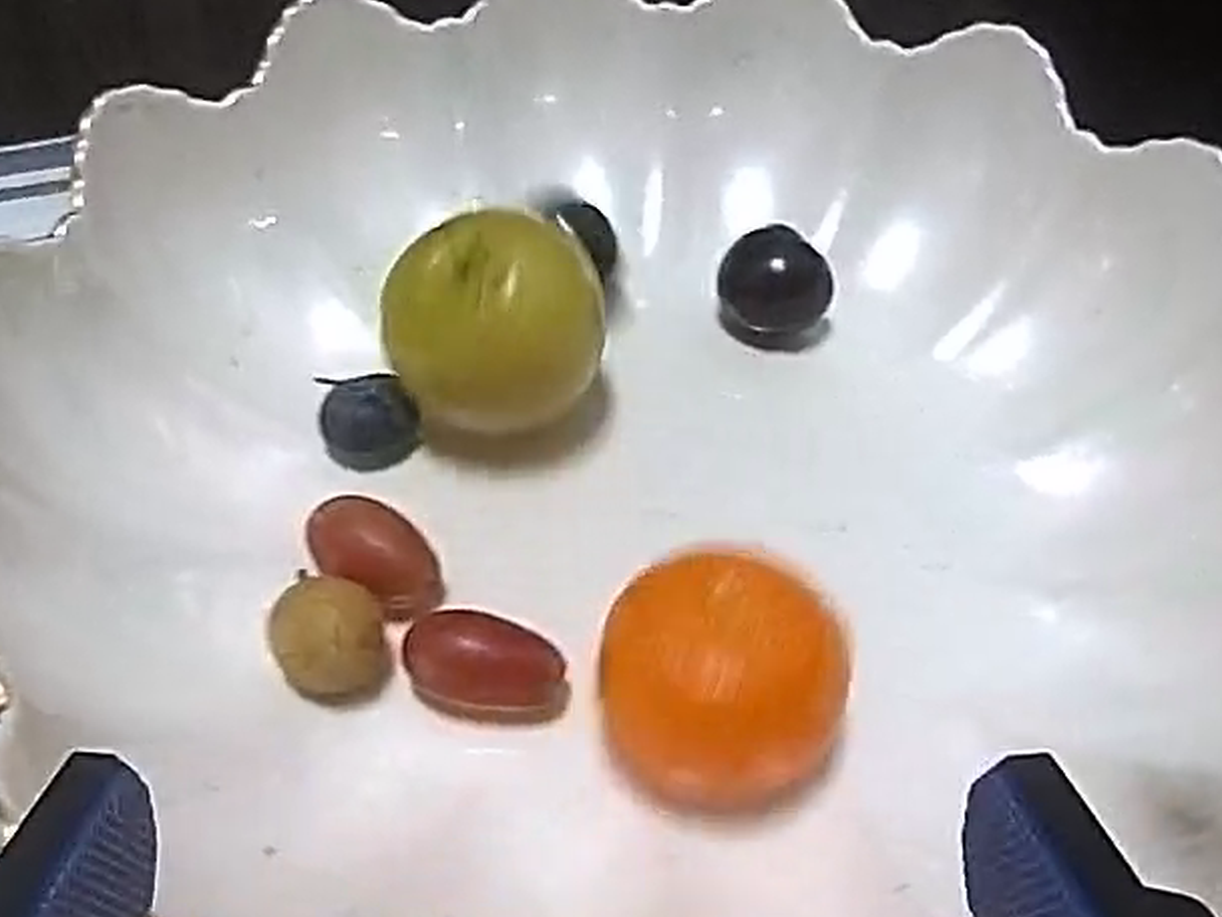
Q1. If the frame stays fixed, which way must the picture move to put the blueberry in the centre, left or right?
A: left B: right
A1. B

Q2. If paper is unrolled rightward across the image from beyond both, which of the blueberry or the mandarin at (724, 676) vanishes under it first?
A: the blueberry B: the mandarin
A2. A

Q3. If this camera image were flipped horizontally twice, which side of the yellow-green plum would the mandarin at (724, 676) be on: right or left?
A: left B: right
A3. B

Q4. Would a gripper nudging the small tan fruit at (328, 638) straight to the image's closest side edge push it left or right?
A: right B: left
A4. B

